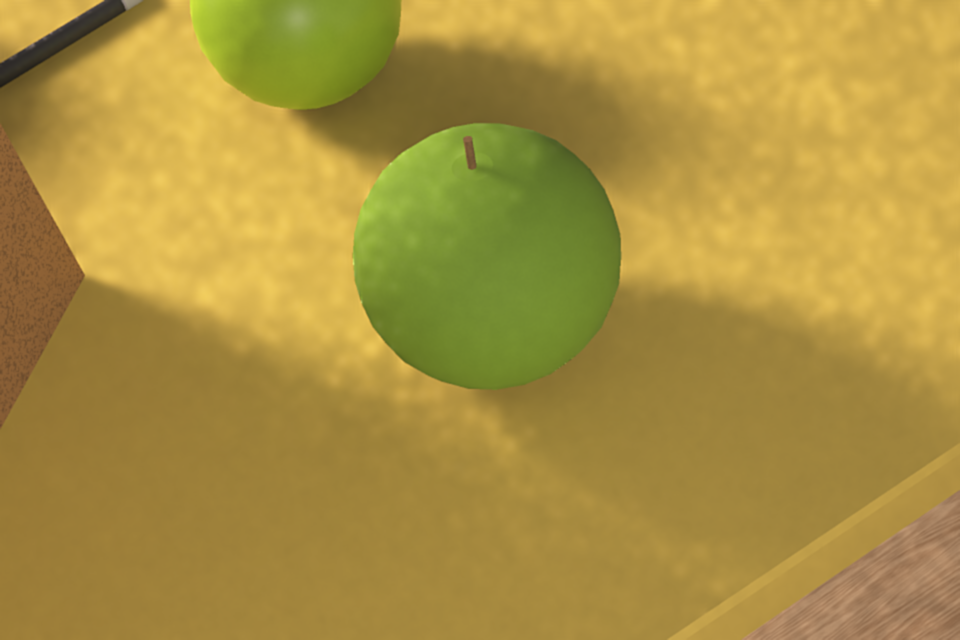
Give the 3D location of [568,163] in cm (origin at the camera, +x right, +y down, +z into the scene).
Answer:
(2.5, -4.4, 33.8)

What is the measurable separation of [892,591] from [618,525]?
0.982 meters

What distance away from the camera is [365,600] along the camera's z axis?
33.2 cm

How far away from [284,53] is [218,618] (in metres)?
0.197

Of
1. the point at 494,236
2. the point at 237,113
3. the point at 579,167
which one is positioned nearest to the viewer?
the point at 494,236

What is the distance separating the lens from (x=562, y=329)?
1.088 feet

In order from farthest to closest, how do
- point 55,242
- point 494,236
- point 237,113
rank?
point 237,113, point 55,242, point 494,236

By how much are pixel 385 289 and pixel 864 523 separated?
0.149 m

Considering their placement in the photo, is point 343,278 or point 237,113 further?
point 237,113

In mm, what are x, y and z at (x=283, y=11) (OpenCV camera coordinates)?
(-68, -107, 414)

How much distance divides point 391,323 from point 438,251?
2.8 cm

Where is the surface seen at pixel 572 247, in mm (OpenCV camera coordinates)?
(25, -20, 326)

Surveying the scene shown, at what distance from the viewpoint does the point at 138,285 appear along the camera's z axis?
418mm

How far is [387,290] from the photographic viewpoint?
1.088 feet

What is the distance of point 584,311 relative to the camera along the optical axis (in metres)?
0.333

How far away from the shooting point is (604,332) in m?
0.381

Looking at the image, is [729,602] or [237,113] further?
[237,113]

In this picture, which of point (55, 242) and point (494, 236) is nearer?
point (494, 236)

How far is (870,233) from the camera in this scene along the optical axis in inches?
15.54

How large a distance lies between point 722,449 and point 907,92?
0.170 metres

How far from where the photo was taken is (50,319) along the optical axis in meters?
0.406

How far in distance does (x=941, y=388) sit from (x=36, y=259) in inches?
11.35

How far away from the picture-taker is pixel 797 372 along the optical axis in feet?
1.191
